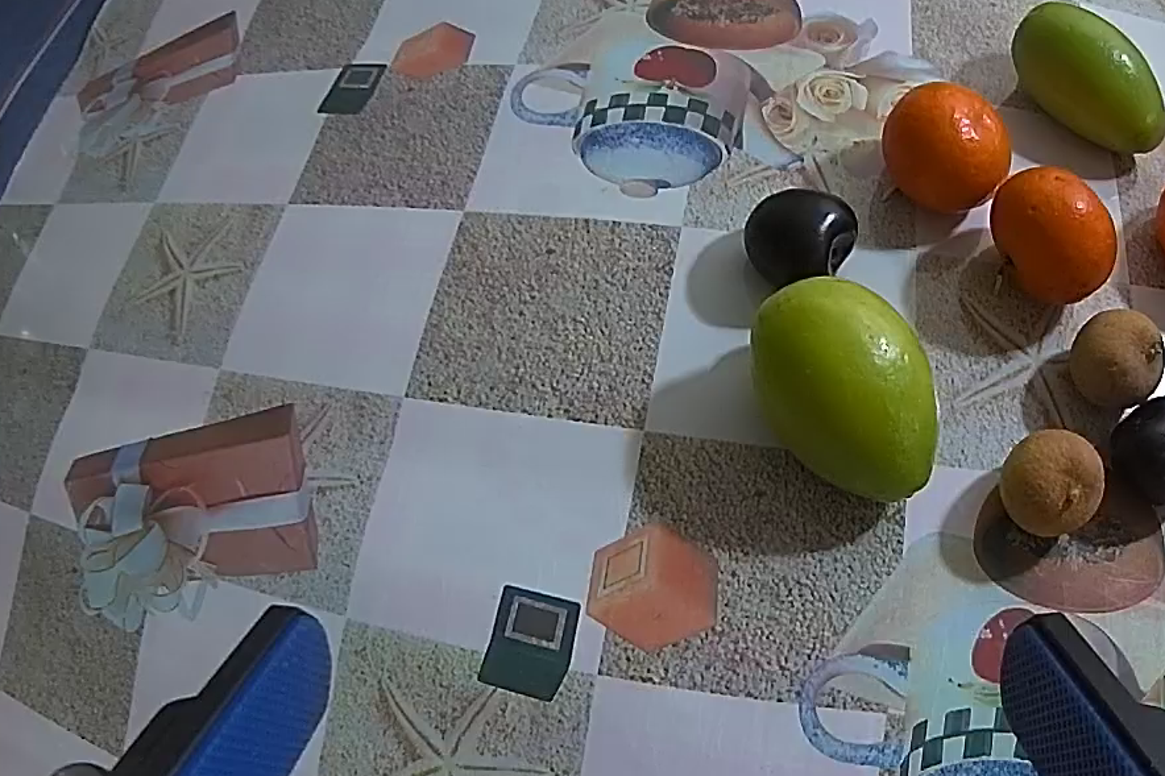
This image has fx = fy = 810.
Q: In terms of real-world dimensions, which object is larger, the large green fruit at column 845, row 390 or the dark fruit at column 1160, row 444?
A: The large green fruit
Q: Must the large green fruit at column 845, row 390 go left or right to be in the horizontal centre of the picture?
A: Left
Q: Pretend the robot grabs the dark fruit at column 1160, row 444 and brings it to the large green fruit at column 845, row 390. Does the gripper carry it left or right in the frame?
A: Left
